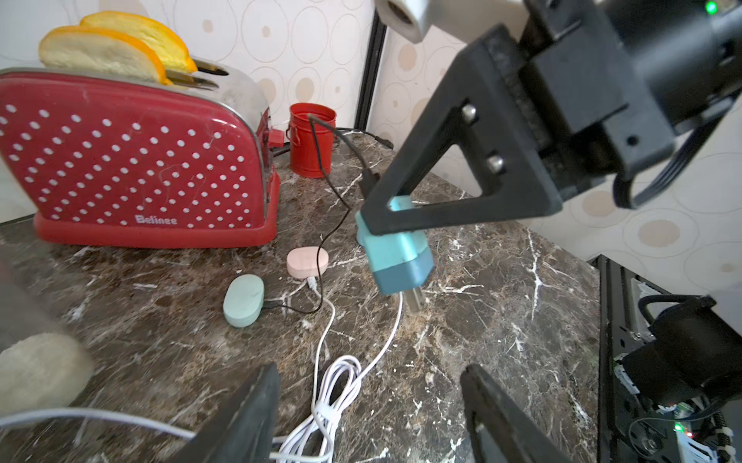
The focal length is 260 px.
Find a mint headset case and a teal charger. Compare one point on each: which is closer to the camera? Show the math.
Mint headset case: pixel (243, 300), depth ≈ 30.5 cm
Teal charger: pixel (395, 257), depth ≈ 13.2 cm
Depths: 13.2 < 30.5
Closer: teal charger
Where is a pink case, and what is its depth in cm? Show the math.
Position in the image: (307, 261)
Edge pixels: (286, 265), (328, 258)
Size in pixels = √((328 - 286)² + (265 - 258)²) = 43 px
Real size ≈ 5.9 cm
Distance = focal length · real size / size in pixels = 260 · 5.9 / 43 = 35.7 cm
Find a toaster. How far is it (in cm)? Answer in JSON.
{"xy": [133, 160], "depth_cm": 27.7}
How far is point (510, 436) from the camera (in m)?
0.063
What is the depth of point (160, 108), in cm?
25.9
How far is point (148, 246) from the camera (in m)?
0.338
